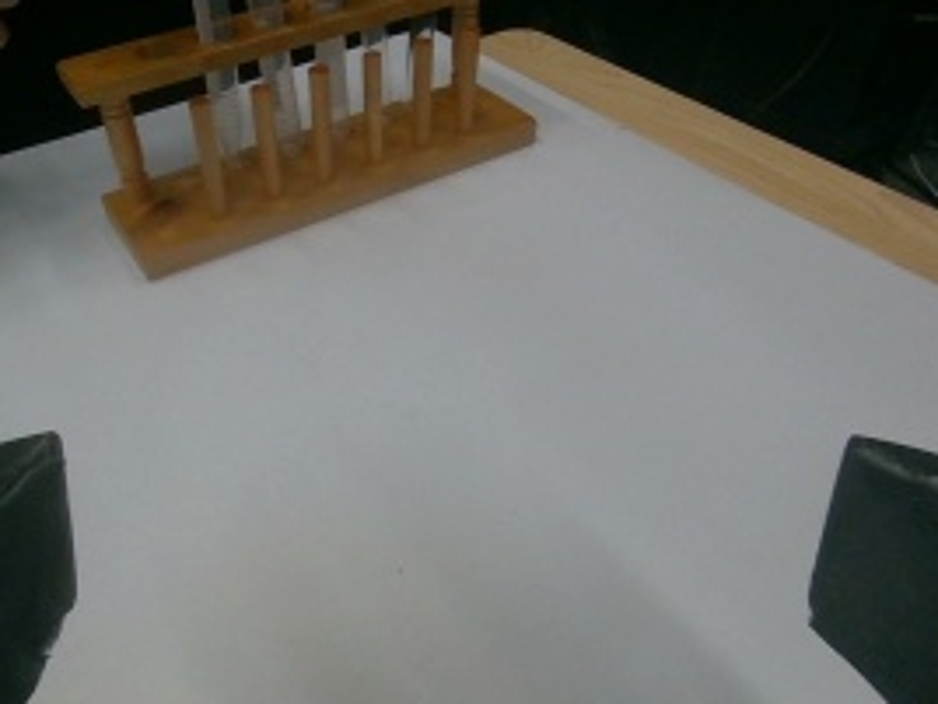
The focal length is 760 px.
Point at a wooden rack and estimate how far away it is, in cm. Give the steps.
Position in the image: (201, 211)
Opposite edges: (118, 167), (478, 41)
Span in pixels = √((478 − 118)² + (167 − 41)²) = 381 px
Actual span ≈ 21.0 cm
Distance = focal length × actual span ÷ span in pixels = 760 × 21.0 ÷ 381 = 41.9 cm
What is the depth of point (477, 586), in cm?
25.1
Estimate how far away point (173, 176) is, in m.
0.41
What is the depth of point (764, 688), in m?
0.22
